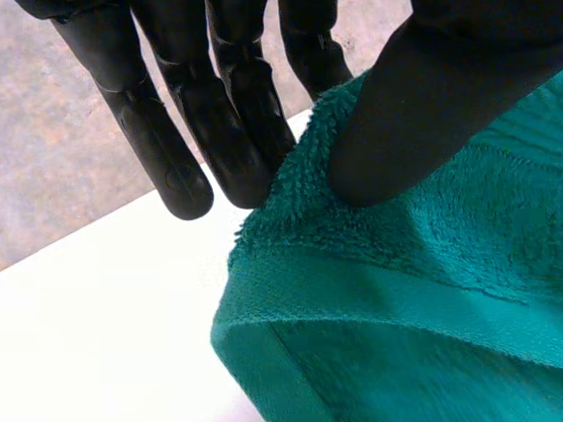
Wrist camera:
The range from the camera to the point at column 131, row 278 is 43.4 cm.
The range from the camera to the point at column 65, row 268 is 52.5 cm.
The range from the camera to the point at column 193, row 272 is 39.8 cm.
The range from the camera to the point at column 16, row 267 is 59.6 cm.
